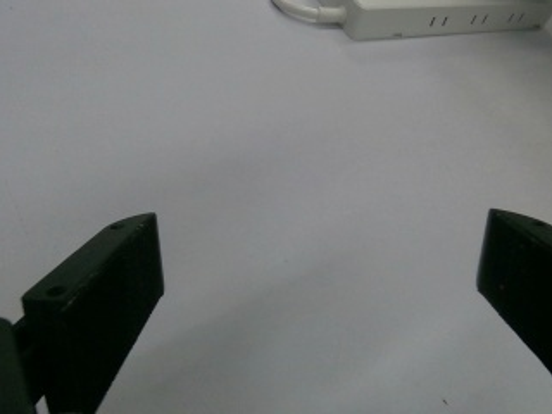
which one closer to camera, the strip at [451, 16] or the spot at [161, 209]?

the spot at [161, 209]

